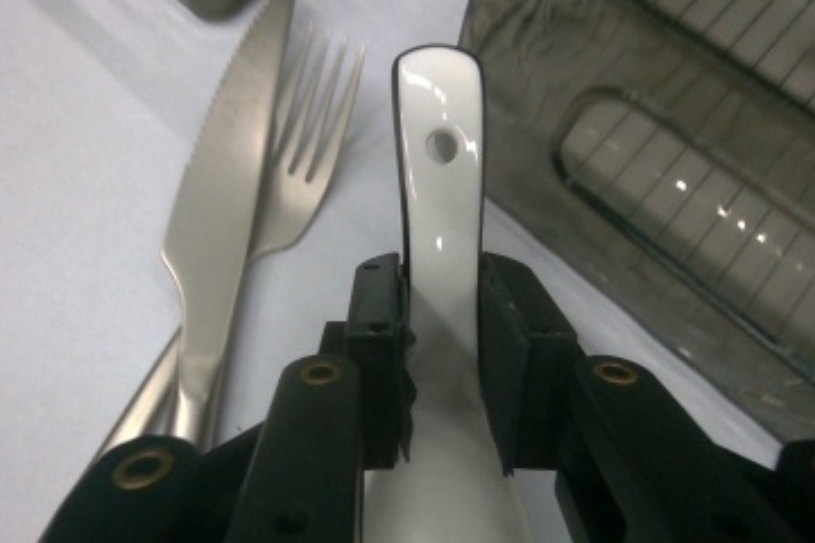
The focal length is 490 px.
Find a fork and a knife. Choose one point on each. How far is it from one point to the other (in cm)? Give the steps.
Fork: at (306, 145), depth ≈ 14.9 cm
Knife: at (213, 211), depth ≈ 13.2 cm
Gap across the image ≈ 3.1 cm
Depth gap = 14.9 - 13.2 = 1.7 cm
Total distance = √(gap across the image² + depth gap²) = √(3.1² + 1.7²) = 3.5 cm
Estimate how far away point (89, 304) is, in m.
0.134
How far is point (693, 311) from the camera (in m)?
0.116
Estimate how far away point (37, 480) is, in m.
0.119
